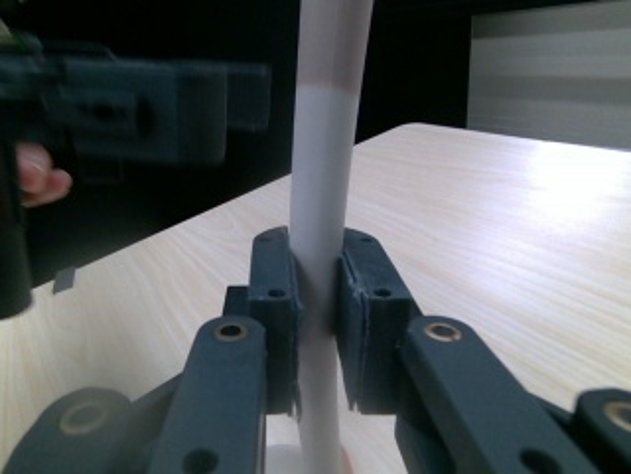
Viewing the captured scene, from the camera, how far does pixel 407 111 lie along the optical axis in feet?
4.728

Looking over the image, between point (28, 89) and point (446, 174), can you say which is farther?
point (446, 174)

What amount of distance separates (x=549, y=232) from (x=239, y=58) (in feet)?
3.860

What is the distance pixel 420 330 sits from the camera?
0.232ft

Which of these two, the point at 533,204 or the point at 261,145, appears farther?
the point at 261,145

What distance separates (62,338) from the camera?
34.6 centimetres

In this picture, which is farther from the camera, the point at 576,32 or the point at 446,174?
the point at 576,32

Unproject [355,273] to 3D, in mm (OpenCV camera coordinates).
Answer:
(7, 7, 82)

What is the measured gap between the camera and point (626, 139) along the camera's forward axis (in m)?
1.325

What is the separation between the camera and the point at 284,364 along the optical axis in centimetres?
7.4

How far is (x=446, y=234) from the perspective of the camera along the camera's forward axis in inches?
15.01

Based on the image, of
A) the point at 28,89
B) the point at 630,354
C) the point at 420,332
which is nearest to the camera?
the point at 420,332

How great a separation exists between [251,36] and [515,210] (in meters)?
1.162

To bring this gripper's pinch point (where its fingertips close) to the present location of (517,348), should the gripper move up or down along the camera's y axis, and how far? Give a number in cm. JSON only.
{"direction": "down", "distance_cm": 5.9}

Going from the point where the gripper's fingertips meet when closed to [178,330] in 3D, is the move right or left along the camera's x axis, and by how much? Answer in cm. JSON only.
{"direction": "left", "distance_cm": 10.6}

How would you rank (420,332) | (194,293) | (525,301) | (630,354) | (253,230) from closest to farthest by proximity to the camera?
(420,332), (630,354), (525,301), (194,293), (253,230)

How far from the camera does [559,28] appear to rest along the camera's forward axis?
1.337m

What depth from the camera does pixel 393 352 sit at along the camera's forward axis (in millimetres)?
77

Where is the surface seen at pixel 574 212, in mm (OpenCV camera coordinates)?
(214, -21, 377)

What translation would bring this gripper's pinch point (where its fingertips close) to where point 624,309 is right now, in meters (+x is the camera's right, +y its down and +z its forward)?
(0.187, 0.037, 0.163)

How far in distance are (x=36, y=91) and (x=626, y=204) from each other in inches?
16.62

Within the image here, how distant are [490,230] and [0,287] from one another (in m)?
0.351

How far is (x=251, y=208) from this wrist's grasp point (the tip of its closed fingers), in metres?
0.404

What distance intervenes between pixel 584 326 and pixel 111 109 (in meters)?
0.281

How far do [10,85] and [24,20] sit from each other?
3.640 ft

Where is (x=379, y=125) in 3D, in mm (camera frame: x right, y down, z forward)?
(216, -384, 1501)

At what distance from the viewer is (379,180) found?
50.6 centimetres
